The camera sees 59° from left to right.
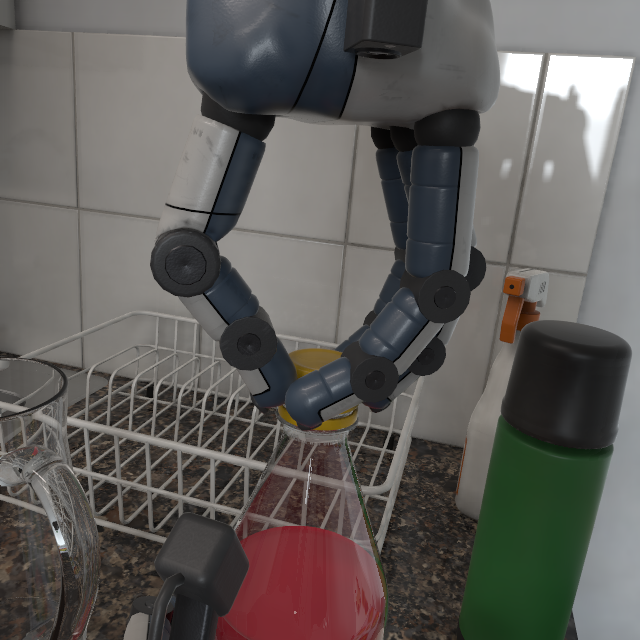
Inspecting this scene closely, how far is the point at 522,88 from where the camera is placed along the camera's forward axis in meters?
0.635

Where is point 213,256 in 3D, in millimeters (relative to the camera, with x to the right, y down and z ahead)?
(-34, -20, 178)

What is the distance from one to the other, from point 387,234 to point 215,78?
57.9 centimetres

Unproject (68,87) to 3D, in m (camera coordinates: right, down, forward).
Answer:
(-0.350, -0.323, 0.788)

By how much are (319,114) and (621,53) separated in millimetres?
596

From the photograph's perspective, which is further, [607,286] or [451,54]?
[607,286]

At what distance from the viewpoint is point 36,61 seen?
0.791 m

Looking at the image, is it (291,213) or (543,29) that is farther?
(291,213)

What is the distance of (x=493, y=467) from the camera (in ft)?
1.317

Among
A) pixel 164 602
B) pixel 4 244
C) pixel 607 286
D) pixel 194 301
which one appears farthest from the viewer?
pixel 4 244

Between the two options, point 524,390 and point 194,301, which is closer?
point 194,301

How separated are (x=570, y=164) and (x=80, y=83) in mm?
648

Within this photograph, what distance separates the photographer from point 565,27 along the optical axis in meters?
0.614

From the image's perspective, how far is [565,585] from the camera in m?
0.389

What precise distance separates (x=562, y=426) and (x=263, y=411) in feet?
0.764

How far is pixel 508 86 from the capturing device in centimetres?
63.8

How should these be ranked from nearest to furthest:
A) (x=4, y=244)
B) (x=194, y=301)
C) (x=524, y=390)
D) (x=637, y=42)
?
(x=194, y=301)
(x=524, y=390)
(x=637, y=42)
(x=4, y=244)

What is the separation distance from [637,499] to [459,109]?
72.8 centimetres

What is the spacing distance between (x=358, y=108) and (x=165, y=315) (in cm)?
68.9

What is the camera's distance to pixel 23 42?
0.789 meters

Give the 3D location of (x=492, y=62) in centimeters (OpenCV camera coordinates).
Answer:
(4.8, -7.1, 15.7)

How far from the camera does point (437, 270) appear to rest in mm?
173

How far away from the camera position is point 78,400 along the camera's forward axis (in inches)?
31.31
